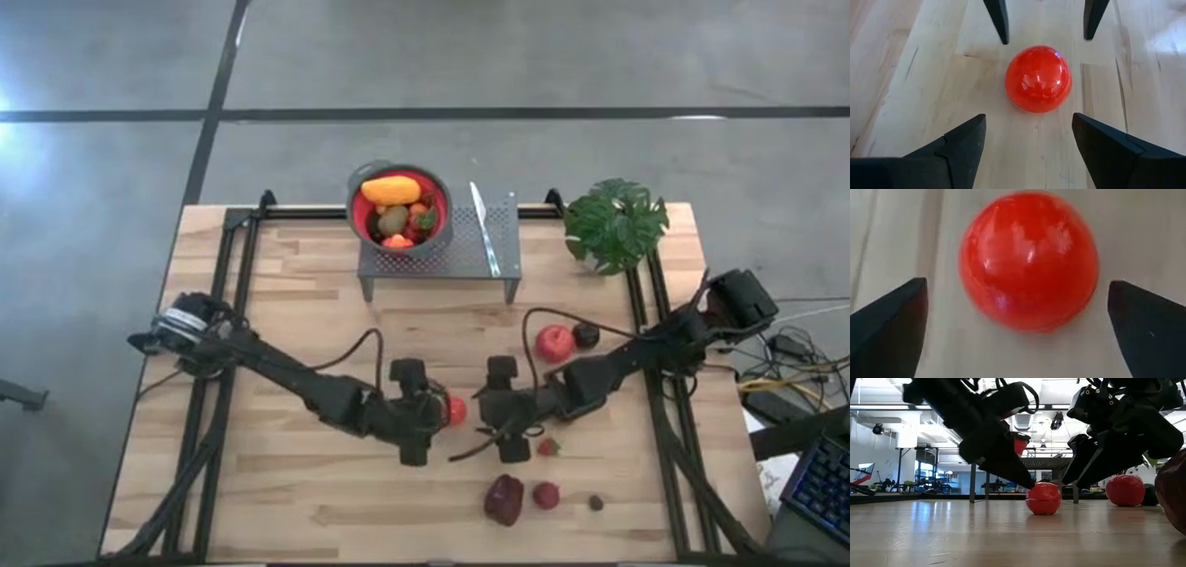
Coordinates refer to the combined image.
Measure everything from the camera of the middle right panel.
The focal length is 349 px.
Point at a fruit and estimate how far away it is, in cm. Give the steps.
Position in the image: (1030, 261)
Edge pixels: (986, 207), (1072, 319)
Size in pixels = sqrt((1072 - 986)**2 + (319 - 207)**2) = 141 px
Physical size ~ 5.3 cm
Distance = focal length * physical size / size in pixels = 349 * 5.3 / 141 = 13.1 cm
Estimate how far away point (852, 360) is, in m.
0.061
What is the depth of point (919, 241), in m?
0.186
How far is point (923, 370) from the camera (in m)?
0.157
